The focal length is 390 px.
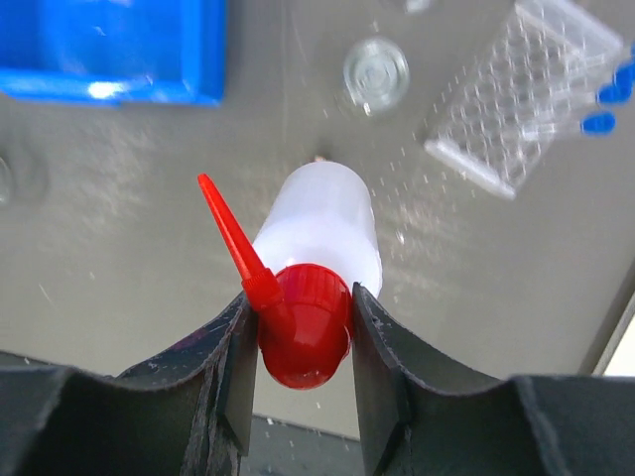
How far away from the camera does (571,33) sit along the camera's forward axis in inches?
11.49

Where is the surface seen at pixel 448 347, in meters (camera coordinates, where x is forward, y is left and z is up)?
(0.373, -0.127, -0.102)

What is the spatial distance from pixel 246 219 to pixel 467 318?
226 millimetres

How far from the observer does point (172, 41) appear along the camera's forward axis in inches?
12.14

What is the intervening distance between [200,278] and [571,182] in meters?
0.341

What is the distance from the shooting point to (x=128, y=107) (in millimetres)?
325

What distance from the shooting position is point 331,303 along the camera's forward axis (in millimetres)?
125

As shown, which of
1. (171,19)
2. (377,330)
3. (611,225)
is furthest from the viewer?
(611,225)

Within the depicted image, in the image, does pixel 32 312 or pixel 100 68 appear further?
pixel 32 312

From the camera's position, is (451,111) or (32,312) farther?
(32,312)

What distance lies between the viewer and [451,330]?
0.369 meters

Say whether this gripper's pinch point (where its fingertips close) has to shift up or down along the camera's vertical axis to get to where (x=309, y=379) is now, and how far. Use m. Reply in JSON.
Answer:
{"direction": "down", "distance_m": 0.022}

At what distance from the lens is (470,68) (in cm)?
31.5

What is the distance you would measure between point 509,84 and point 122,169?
334mm

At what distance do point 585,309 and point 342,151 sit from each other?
0.897 feet

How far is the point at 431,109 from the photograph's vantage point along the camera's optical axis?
0.324 m

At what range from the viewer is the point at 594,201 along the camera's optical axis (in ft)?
1.115

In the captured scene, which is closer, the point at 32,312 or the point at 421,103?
the point at 421,103

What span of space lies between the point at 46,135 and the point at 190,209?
0.451 ft

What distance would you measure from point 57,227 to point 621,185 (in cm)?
50.4

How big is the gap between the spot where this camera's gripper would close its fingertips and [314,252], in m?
0.016

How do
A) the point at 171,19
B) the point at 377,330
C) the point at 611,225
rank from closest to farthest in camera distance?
the point at 377,330, the point at 171,19, the point at 611,225

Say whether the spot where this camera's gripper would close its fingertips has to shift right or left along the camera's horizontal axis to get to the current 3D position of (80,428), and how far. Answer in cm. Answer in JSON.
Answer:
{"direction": "left", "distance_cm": 1.8}

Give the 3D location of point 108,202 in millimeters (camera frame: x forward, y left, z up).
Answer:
(344, 186, 34)

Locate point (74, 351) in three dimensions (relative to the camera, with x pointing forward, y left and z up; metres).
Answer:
(0.378, 0.238, -0.108)

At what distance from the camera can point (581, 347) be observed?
0.371m

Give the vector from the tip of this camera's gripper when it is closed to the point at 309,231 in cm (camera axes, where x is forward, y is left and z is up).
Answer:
(0.3, 0.0, 2.4)
